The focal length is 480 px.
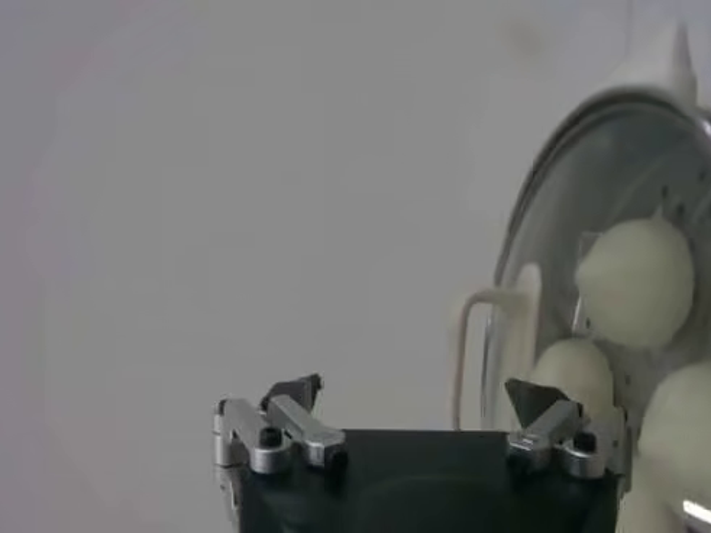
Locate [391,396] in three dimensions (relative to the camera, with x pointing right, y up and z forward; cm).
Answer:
(4.6, -16.0, 58.7)

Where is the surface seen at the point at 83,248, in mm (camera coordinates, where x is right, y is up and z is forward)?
(-327, 22, 601)

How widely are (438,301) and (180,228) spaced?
327 millimetres

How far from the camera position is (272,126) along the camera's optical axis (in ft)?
1.941

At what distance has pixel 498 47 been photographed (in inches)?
23.24

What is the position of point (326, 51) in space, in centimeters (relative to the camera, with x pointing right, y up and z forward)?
(-3.5, 26.5, 59.2)

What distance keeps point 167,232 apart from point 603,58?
59.4 cm

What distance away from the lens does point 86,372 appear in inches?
23.70

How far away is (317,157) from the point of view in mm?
591

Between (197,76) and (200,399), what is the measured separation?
0.393 m

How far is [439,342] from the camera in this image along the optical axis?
0.586 metres

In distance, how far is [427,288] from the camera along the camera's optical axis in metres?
0.586

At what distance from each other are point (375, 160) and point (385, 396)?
291 mm

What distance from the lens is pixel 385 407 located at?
1.927ft

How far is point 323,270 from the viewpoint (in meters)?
0.591

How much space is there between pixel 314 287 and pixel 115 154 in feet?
0.951

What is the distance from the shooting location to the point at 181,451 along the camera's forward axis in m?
0.597

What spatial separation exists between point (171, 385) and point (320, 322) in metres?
0.197
